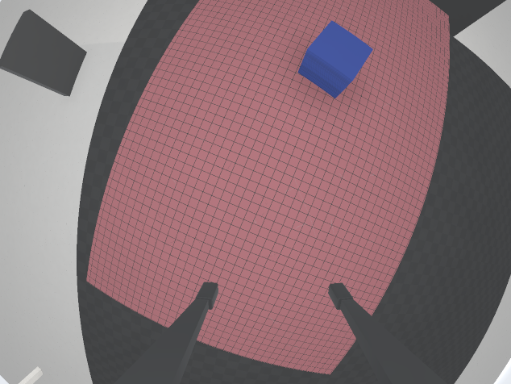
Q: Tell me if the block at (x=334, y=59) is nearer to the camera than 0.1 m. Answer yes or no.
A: No.
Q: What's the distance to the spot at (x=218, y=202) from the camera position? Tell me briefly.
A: That's 0.209 m.
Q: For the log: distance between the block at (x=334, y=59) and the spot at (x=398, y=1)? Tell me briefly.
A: It's about 0.211 m.
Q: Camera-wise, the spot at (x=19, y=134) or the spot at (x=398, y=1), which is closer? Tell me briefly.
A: Should be the spot at (x=398, y=1).
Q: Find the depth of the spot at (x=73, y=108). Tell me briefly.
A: Roughly 1.051 m.
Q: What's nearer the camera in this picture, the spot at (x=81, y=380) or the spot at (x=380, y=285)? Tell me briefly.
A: The spot at (x=380, y=285) is nearer.
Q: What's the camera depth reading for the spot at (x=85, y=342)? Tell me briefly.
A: Looks like 0.218 m.
